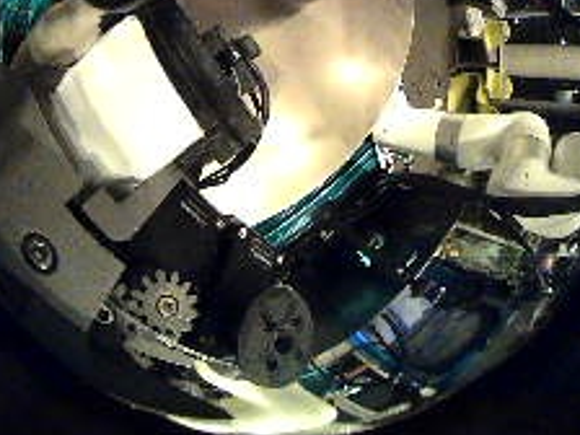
Estimate depth: the spot at x=319, y=156.
1) 83 millimeters 2) 247 millimeters 3) 48 millimeters 4) 144 millimeters
2
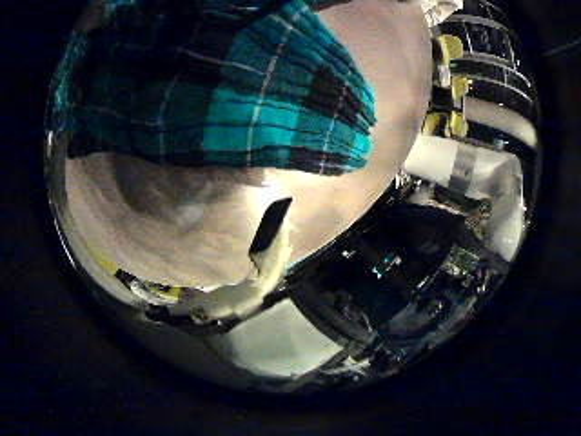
Estimate depth: the spot at x=344, y=200.
1) 444 millimeters 2) 283 millimeters 3) 180 millimeters 4) 115 millimeters
4
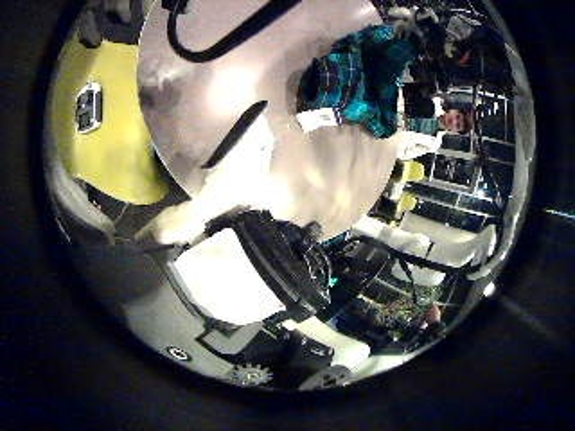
Estimate depth: the spot at x=263, y=45.
1) 99 millimeters 2) 67 millimeters 3) 214 millimeters 4) 145 millimeters
4
